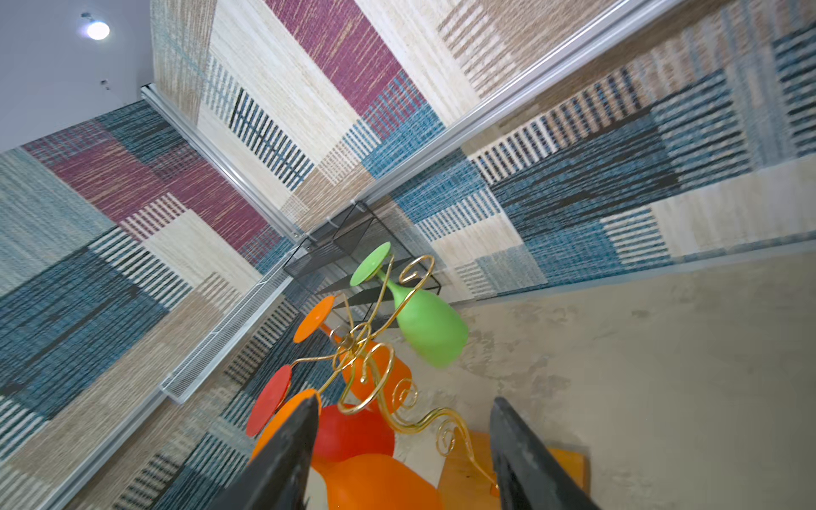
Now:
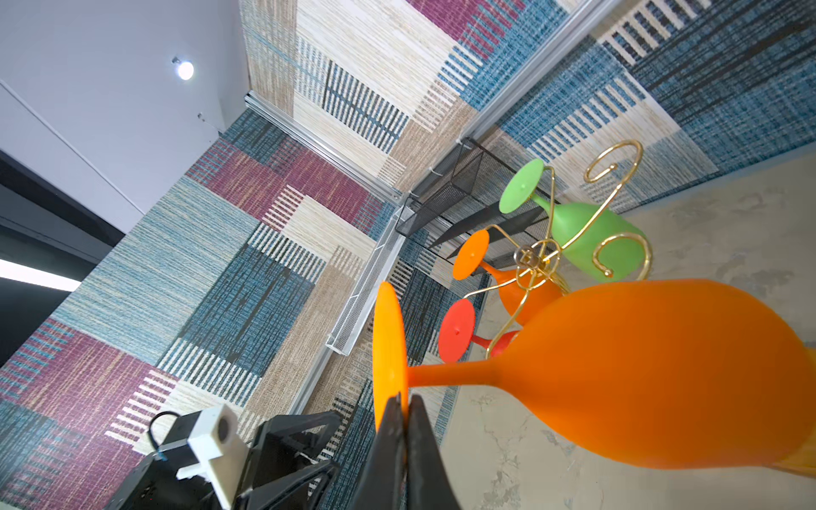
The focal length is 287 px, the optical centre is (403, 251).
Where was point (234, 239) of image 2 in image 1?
[70, 239]
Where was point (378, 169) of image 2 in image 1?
[281, 203]
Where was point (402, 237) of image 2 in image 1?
[289, 277]
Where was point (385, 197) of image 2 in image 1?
[284, 232]
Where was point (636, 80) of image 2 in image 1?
[494, 197]
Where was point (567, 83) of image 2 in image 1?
[446, 182]
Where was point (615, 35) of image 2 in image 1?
[479, 157]
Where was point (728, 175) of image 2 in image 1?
[552, 288]
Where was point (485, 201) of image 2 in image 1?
hidden
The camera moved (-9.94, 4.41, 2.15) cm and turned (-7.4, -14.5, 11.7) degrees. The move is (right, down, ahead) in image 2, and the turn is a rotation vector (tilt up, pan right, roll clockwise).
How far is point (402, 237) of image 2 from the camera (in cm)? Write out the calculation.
Same point in image 1: (289, 277)
Lens distortion: small
With the camera's turn undone = (289, 277) rotated by (7.4, 14.5, -11.7) degrees = (370, 253)
Shift in x = 370 - 402 = -32 px
Pixels from centre = 370 - 403 = -33 px
Depth = (focal length × move right - pixels from centre × move ahead) / shift = (287 × (-9.94) - (-33) × 2.15) / (-32) = (-2852.78 - (-70.95)) / (-32) = -2781.83 / (-32) = 86.9 cm
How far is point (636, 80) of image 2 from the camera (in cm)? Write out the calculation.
Same point in image 1: (494, 197)
Lens distortion: small, but non-square pixels can throw off triangulation
Depth by eye ≈ 47.0 cm
